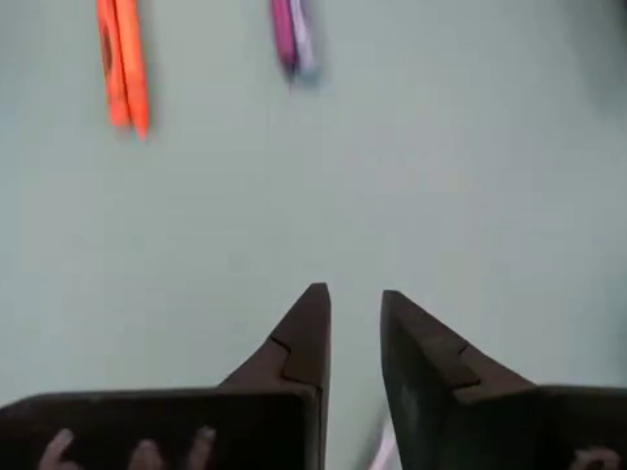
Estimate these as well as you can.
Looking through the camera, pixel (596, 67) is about 0.189 metres away.
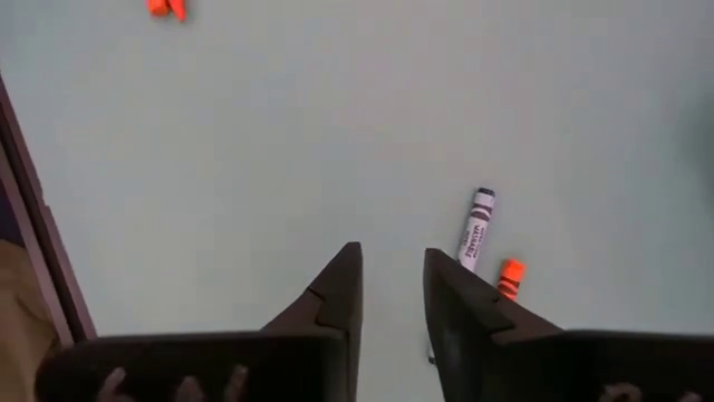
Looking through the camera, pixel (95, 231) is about 0.148 metres away.
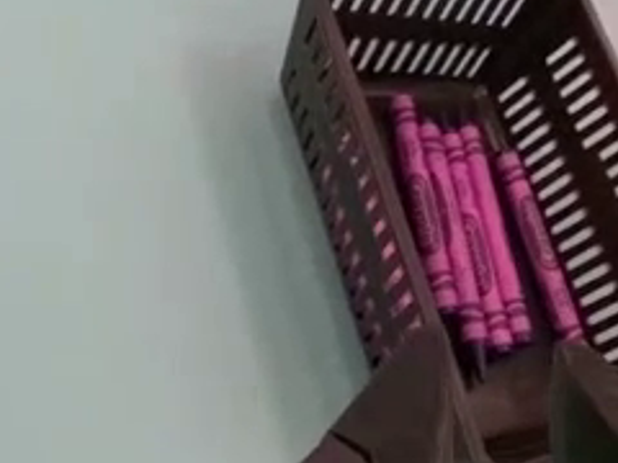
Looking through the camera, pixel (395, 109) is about 0.273 metres away.
